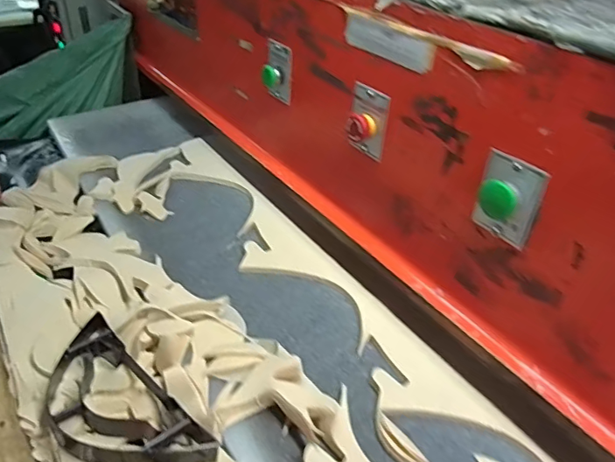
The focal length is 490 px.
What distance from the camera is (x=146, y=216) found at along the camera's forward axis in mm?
877

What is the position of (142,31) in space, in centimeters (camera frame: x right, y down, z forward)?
(-42.3, -50.9, 121.1)

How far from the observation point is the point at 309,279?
76.2cm

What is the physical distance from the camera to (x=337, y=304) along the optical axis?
72.9cm

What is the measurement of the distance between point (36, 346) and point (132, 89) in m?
0.84

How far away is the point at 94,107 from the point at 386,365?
1030mm

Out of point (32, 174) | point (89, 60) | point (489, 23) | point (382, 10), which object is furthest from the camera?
point (89, 60)

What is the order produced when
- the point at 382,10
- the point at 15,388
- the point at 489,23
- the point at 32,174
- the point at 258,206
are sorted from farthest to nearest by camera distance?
the point at 32,174 → the point at 258,206 → the point at 15,388 → the point at 382,10 → the point at 489,23

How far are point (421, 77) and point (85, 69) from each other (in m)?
0.97

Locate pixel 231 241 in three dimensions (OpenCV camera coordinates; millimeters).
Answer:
(-130, 18, 830)

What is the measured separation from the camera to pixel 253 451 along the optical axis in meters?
0.56

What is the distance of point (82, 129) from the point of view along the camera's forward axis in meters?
1.13

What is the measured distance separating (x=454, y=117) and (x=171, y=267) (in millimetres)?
487

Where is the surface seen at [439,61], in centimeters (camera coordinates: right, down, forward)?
(14.0, -18.0, 51.3)

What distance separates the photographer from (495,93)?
475mm

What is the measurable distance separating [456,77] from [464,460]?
415mm

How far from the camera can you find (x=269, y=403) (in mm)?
581

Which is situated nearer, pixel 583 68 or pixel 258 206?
pixel 583 68

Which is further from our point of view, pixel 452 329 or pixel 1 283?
pixel 1 283

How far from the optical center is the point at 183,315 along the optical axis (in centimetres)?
68.0

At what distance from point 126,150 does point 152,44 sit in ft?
1.06

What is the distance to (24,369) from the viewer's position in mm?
618
